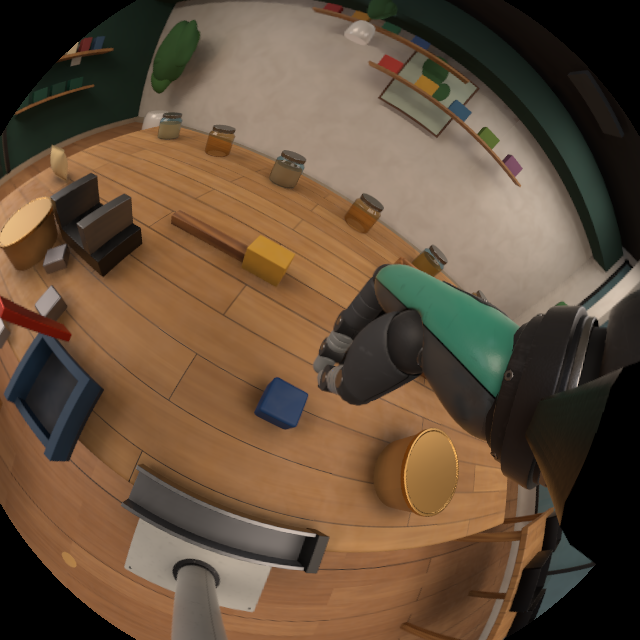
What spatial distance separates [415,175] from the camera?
90.43 inches

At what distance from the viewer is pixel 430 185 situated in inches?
91.45

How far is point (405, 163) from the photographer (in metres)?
2.22

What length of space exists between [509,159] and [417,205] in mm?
1475

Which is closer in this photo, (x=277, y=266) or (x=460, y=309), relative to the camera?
(x=460, y=309)

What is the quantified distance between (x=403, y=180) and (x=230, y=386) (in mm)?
3116

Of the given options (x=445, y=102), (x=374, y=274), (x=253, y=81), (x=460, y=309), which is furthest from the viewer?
(x=253, y=81)

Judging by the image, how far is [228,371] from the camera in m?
0.33

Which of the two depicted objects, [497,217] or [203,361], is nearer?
[203,361]

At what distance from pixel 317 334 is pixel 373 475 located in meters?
0.31

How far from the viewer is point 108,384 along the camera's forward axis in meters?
0.21

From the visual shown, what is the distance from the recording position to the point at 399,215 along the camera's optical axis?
278.4 centimetres

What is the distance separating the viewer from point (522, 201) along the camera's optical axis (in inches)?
73.89

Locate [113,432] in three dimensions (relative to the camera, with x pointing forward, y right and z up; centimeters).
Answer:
(18.7, -29.2, -15.9)

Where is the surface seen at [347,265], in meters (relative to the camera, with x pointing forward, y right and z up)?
(0.642, 0.082, 0.162)

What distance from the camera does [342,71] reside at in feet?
4.81

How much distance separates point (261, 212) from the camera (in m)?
0.59

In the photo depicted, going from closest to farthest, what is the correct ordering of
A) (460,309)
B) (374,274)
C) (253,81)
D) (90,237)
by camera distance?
(460,309), (374,274), (90,237), (253,81)

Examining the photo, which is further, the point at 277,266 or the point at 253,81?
the point at 253,81

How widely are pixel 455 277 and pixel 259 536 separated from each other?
390.9cm

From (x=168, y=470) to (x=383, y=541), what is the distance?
0.40m

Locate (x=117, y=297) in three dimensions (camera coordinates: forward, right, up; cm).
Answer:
(28.2, -36.5, 4.1)

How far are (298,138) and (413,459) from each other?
3.40 m
